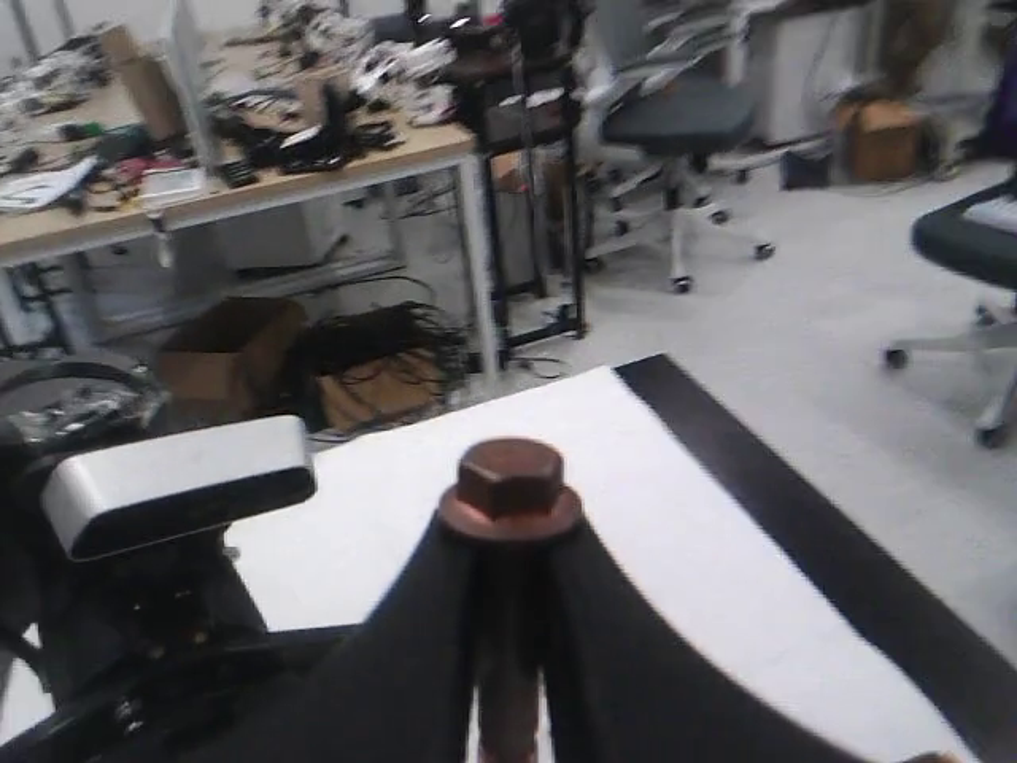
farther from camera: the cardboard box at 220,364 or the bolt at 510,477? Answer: The farther one is the cardboard box.
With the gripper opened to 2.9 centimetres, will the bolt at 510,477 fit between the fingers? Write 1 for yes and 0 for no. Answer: 1
